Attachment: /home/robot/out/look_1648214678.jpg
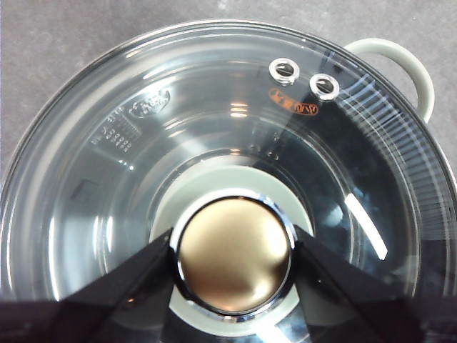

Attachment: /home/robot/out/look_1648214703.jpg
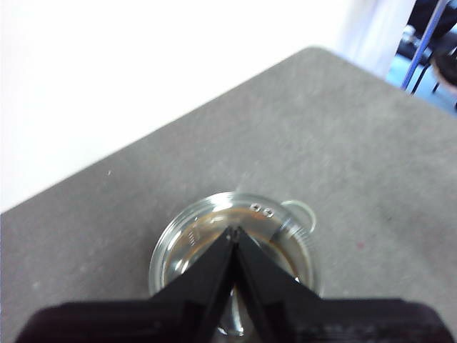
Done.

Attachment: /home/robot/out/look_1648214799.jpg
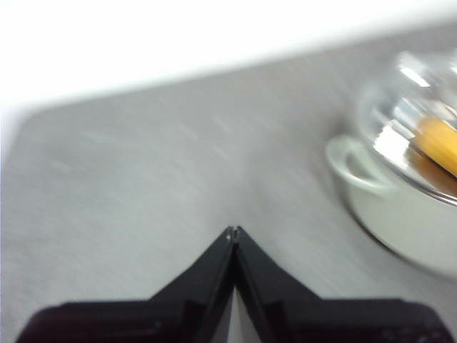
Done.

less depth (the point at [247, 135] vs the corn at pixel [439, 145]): The corn at pixel [439, 145]
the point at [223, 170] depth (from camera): 0.533 meters
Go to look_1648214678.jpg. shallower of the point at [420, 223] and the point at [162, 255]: The point at [162, 255]
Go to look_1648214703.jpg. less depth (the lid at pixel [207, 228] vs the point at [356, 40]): The lid at pixel [207, 228]
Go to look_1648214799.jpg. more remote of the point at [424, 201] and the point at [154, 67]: The point at [154, 67]
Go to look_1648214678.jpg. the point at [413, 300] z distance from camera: 0.076 meters
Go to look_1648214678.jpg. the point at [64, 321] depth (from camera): 0.074 meters
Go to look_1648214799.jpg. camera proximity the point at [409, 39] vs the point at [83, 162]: The point at [83, 162]
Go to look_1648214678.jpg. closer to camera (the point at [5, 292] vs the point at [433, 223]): The point at [5, 292]
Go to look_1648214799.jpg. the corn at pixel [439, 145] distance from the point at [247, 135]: 0.290 meters
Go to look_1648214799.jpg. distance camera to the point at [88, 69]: 0.693 meters
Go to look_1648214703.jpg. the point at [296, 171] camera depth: 0.731 meters
